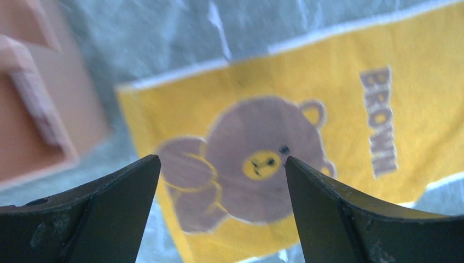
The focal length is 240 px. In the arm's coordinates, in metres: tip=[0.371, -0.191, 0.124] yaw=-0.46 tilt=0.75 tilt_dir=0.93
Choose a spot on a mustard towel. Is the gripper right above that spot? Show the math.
Mustard towel: pixel (347, 103)
Spot straight below the gripper: (208, 133)
Error right in the picture ≈ 0.166 m
Error up in the picture ≈ 0.034 m
Picture right, in the arm's axes = (cos(yaw), sin(yaw)) = (cos(-0.46), sin(-0.46)) = (0.896, -0.444)
Picture up, in the arm's axes = (-sin(yaw), cos(yaw)) = (0.444, 0.896)
Move = error right * picture right + error up * picture up = 0.166 * (0.896, -0.444) + 0.034 * (0.444, 0.896) = (0.164, -0.043) m
New position = tip + move = (0.371, -0.191) + (0.164, -0.043) = (0.535, -0.234) m
Distance to move = sqrt(0.164^2 + (-0.043)^2) = 0.170 m
Lined up (within 0.02 m)? 0.170 >= 0.02, so no
